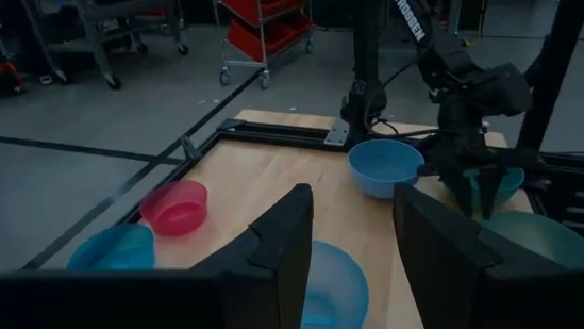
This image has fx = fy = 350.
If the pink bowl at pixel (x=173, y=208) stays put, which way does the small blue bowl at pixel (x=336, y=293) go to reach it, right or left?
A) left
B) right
A)
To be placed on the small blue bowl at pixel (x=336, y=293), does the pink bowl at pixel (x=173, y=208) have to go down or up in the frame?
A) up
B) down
B)
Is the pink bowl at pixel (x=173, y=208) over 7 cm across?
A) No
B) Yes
B)
